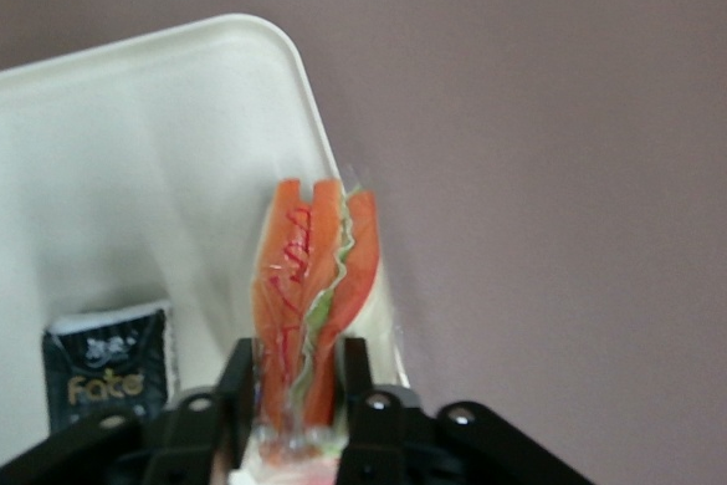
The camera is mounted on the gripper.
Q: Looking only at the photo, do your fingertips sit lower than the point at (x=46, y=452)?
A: No.
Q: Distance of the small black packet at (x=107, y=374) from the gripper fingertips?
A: The small black packet at (x=107, y=374) is 11.5 centimetres away.
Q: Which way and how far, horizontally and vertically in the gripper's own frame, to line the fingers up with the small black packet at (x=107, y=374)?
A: The sideways and vertical offset from the gripper's axis to the small black packet at (x=107, y=374) is 9.4 centimetres left and 3.6 centimetres down.
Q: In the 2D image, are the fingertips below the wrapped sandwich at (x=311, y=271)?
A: Yes.
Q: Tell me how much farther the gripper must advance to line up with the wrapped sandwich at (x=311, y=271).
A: 1.9 centimetres forward.
